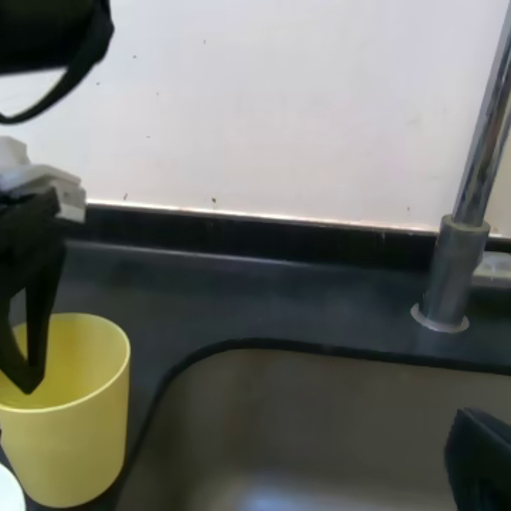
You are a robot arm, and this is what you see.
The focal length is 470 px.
Along the gripper's pointing direction, would the faucet seen at column 462, row 268 lie beyond a 20 cm advance?
Answer: Yes
lateral delta fingertips to the faucet seen at column 462, row 268
Answer: 18.7 cm right
Tell me the sideways offset of the yellow plastic cup seen at column 64, row 420 relative to the end effector.
Answer: 7.4 cm left
